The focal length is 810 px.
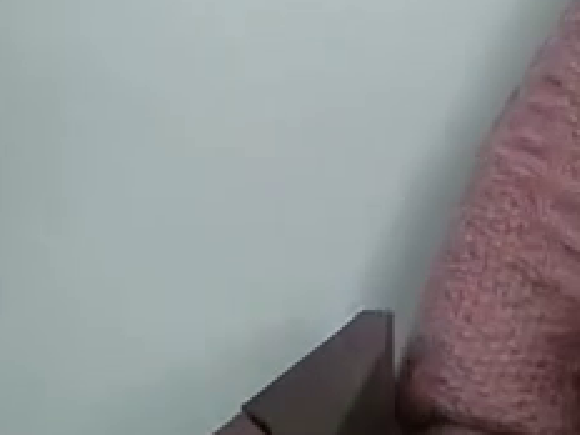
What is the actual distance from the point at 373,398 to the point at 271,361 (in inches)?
2.20

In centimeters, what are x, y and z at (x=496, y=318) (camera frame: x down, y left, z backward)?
(1.5, -3.0, -11.3)

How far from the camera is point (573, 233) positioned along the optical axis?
0.393 ft

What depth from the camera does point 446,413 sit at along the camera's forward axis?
107 mm

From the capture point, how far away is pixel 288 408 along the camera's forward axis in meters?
0.07

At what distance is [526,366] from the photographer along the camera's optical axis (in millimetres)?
109

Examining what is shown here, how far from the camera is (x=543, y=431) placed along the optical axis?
105 millimetres

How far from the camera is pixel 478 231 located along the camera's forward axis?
0.395 ft

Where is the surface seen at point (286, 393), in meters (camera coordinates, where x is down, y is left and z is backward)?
(0.017, 0.000, -0.079)

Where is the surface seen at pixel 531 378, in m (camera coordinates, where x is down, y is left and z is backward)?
(0.022, -0.034, -0.109)

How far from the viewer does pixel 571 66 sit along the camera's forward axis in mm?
132

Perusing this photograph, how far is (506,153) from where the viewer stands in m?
0.13

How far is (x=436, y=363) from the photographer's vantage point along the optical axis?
0.360ft
